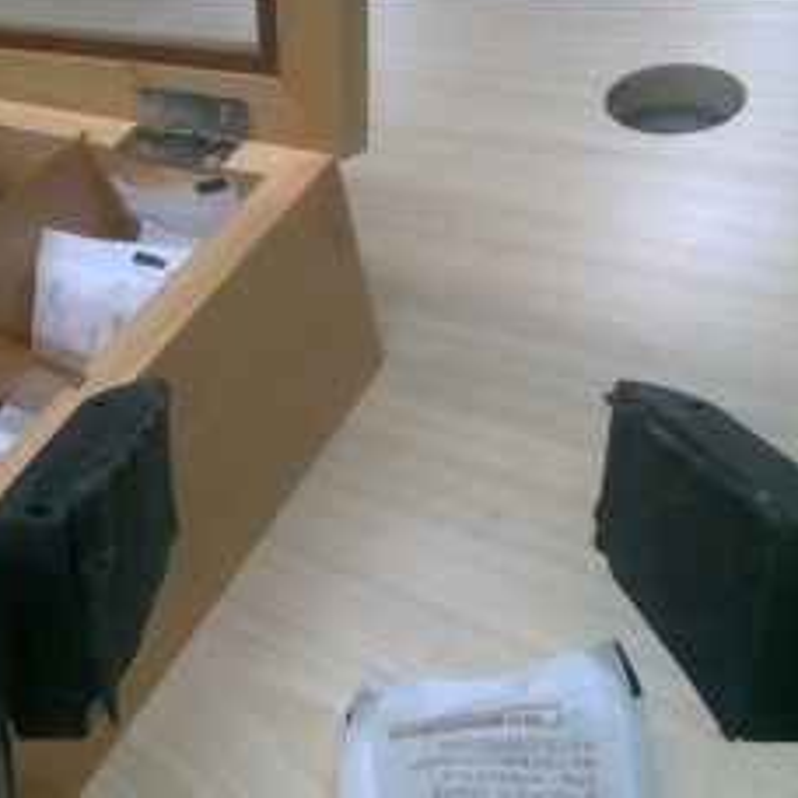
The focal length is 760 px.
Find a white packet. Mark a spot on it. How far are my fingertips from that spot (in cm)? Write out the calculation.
Where the fingertips would meet: pixel (377, 436), depth ~ 11.2 cm
White packet: pixel (533, 733), depth ~ 14.3 cm
Forward = object depth - fingertip depth = 14.3 - 11.2 = 3.1 cm
Right of the fingertips ~ 3.2 cm
Down from the fingertips ~ 5.8 cm
Straight-line distance = sqrt(forward**2 + right**2 + down**2) = sqrt(3.1**2 + 3.2**2 + 5.8**2) = 7.3 cm
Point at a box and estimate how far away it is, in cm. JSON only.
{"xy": [43, 106], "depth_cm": 23.5}
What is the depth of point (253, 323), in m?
0.17
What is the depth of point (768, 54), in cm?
29.7
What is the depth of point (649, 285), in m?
0.23
